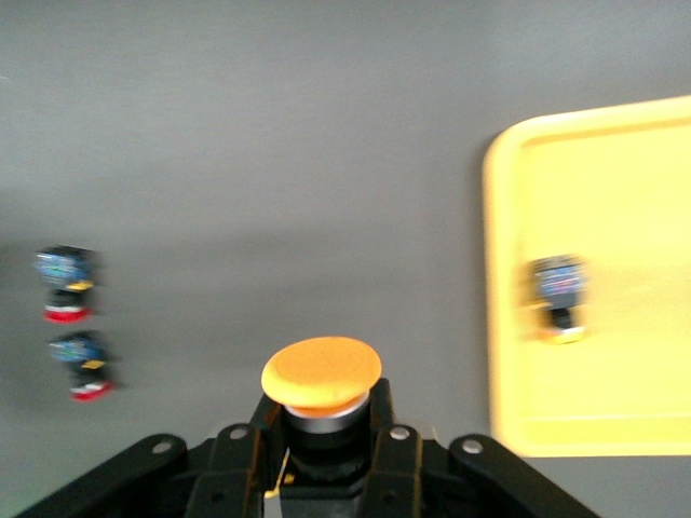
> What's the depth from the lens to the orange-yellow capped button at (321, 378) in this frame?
5.1 inches or so.
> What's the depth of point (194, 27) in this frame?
14.4 inches or so.
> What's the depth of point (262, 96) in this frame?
14.8 inches or so.
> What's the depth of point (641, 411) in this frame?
16.7 inches or so.
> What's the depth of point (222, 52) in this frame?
14.5 inches or so.
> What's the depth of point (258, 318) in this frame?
17.7 inches or so.
